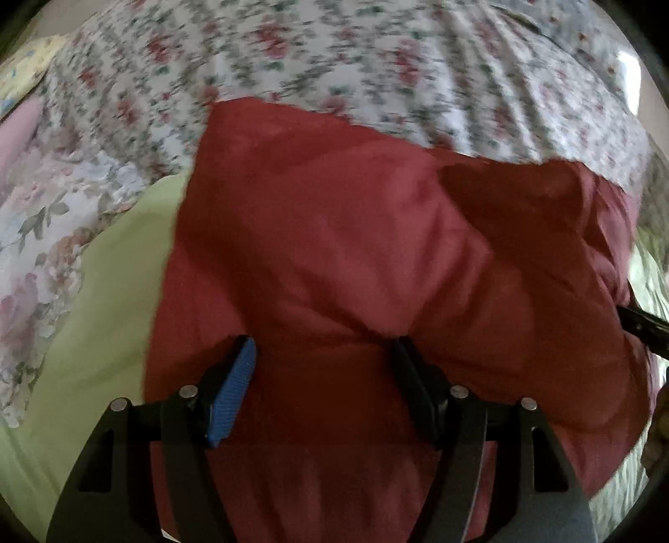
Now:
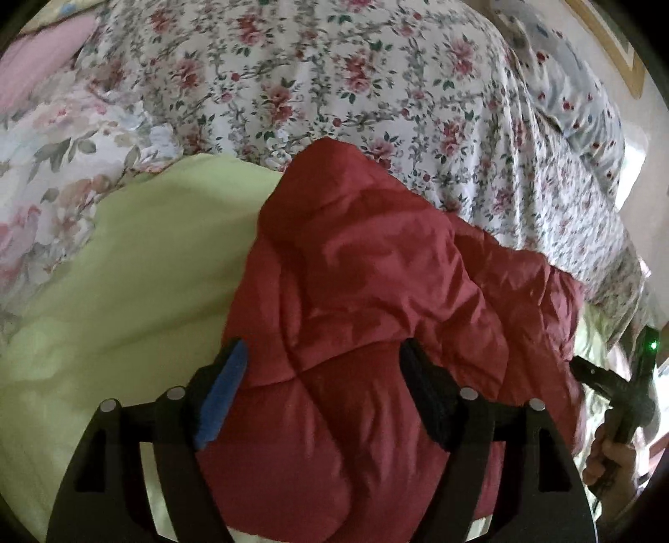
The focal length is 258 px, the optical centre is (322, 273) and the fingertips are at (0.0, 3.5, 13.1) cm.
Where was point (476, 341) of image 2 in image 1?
[486, 306]
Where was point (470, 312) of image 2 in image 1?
[472, 268]
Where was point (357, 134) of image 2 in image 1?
[300, 100]
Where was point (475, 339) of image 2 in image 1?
[484, 303]
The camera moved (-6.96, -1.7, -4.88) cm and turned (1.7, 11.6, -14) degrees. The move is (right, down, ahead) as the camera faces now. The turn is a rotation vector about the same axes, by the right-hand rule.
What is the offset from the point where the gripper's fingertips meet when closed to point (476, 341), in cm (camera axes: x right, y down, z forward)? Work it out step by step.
Same point in image 1: (486, 306)
Lens distortion: too large to triangulate
Depth by eye ≈ 15.4 cm
Right of the camera ≈ 10.9 cm
Down from the camera ≈ 4.8 cm
From the fingertips = (right, down, depth) - fingertips = (10.9, 4.8, 15.4) - (0.0, 3.5, 13.1) = (10.9, 1.3, 2.3) cm
Would closing now pinch that exact spot? no
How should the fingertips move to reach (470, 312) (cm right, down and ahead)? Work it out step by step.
Same point in image 1: (472, 268)
Lens distortion: too large to triangulate
Depth by eye ≈ 16.3 cm
Right of the camera ≈ 10.7 cm
Down from the camera ≈ 2.8 cm
From the fingertips = (right, down, depth) - fingertips = (10.7, 2.8, 16.3) - (0.0, 3.5, 13.1) = (10.7, -0.7, 3.2) cm
Would closing now pinch that exact spot? no
